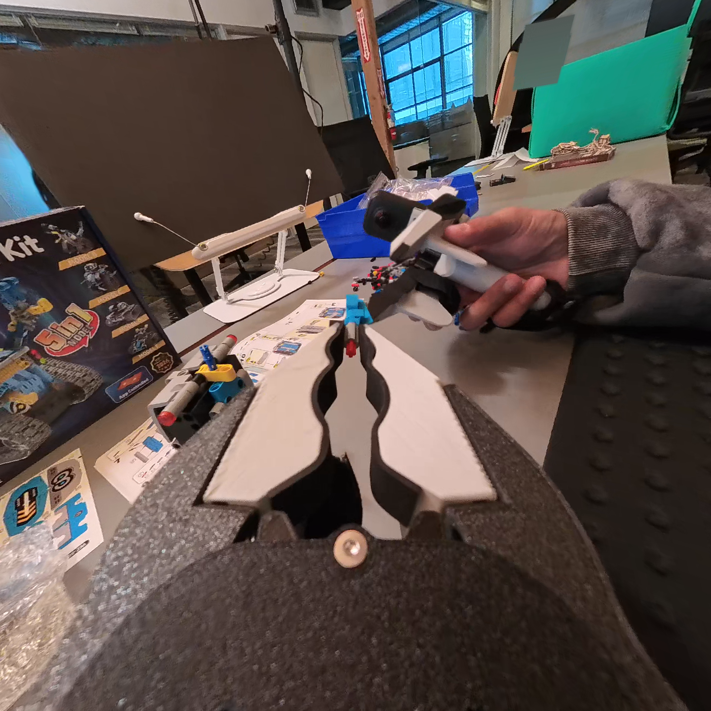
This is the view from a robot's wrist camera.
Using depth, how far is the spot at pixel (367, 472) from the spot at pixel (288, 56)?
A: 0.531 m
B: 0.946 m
B
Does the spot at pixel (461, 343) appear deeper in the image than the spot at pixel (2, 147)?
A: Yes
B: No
B
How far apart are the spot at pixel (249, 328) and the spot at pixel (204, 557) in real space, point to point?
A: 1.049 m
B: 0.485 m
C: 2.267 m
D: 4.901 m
B
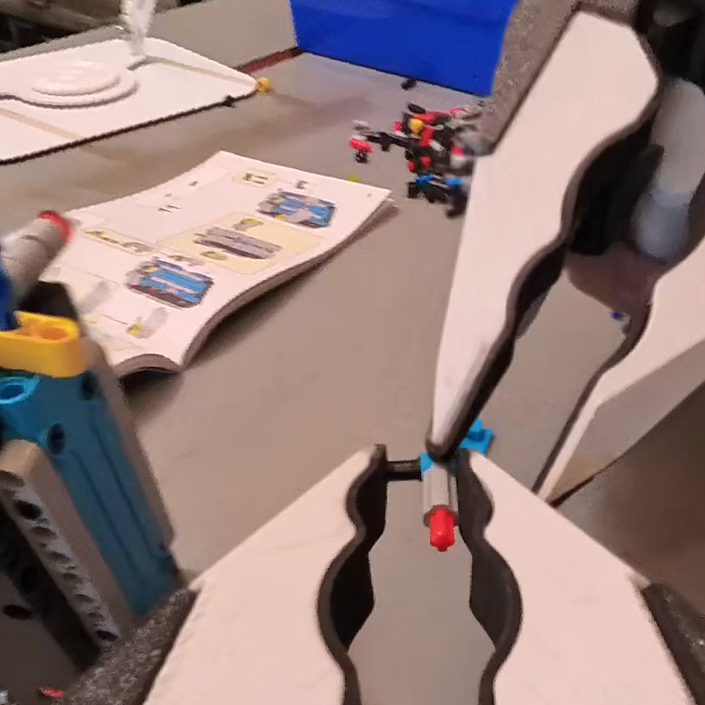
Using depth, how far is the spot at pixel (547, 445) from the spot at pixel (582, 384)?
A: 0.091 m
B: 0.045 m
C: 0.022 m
B
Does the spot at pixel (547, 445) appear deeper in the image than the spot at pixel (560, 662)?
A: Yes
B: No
A
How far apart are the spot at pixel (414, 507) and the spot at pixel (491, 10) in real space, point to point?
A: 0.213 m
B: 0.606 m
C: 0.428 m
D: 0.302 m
C
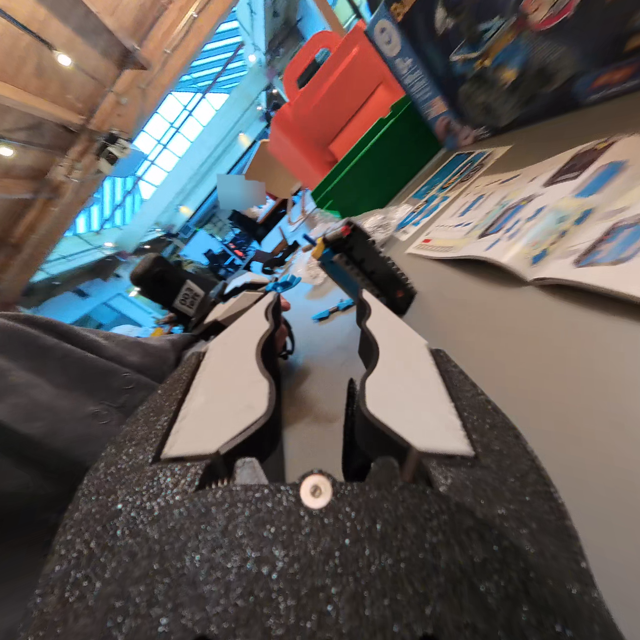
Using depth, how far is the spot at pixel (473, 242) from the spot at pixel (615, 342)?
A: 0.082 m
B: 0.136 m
B
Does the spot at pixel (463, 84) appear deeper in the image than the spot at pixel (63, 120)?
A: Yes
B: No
B
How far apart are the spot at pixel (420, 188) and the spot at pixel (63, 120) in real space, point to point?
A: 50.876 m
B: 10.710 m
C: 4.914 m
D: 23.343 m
C
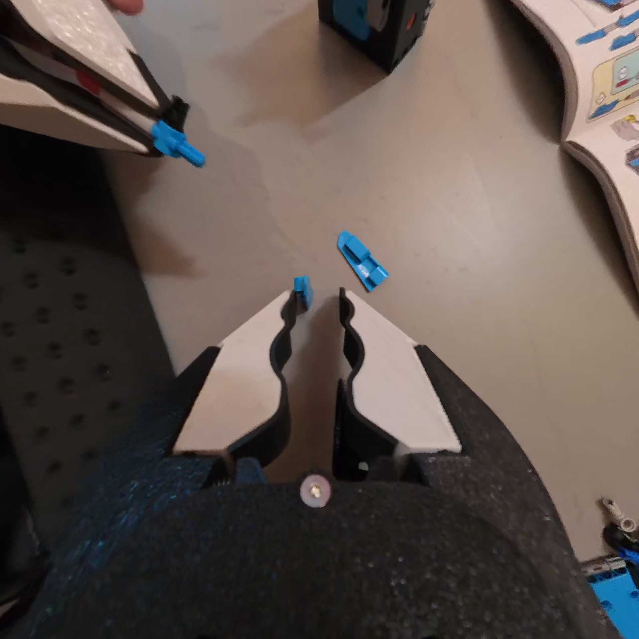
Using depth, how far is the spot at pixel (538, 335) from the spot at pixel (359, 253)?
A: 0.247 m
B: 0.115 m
B
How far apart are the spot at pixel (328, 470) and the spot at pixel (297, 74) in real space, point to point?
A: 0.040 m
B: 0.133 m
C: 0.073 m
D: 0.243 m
D
